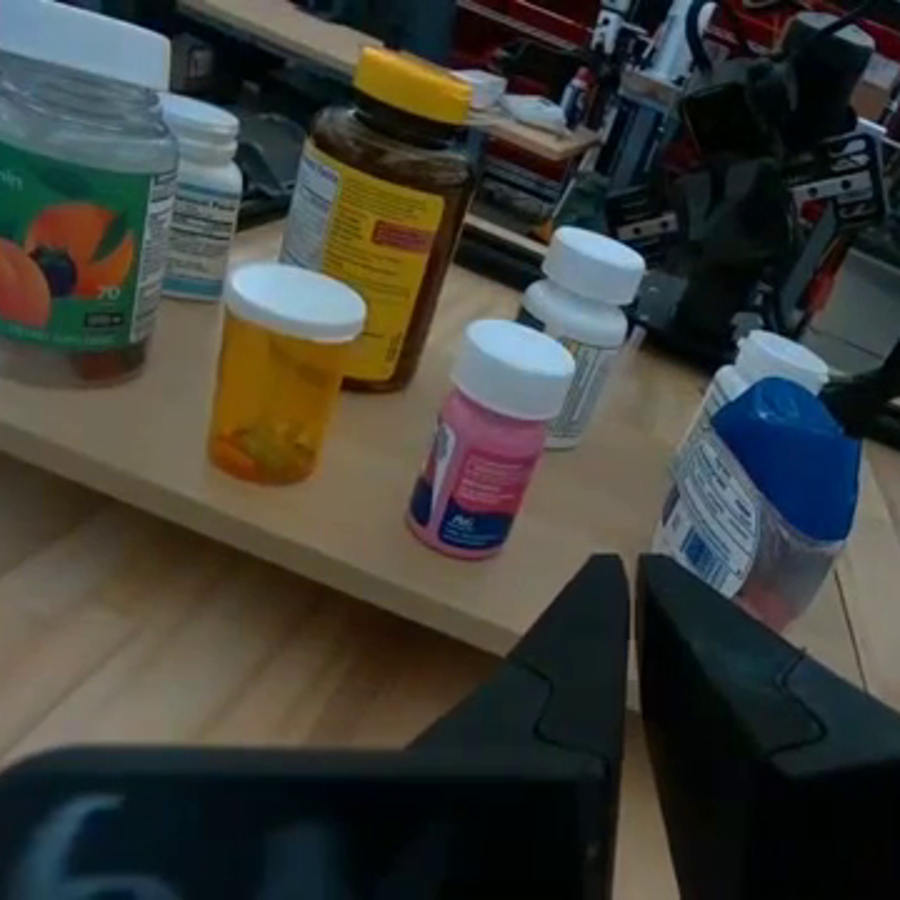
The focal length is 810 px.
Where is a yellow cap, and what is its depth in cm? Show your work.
Position in the image: (398, 78)
Edge pixels: (359, 67), (468, 104)
Size in pixels = √((468 - 359)² + (104 - 67)²) = 115 px
True size ≈ 4.4 cm
Depth = focal length × true size / size in pixels = 810 × 4.4 / 115 = 31.0 cm
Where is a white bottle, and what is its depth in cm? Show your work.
Position in the image: (593, 266)
Edge pixels: (517, 316), (614, 357)
Size in pixels = √((614 - 517)² + (357 - 316)²) = 105 px
True size ≈ 4.8 cm
Depth = focal length × true size / size in pixels = 810 × 4.8 / 105 = 37.0 cm
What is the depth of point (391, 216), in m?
0.323
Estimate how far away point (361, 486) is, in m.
0.305
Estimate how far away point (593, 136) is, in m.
2.435
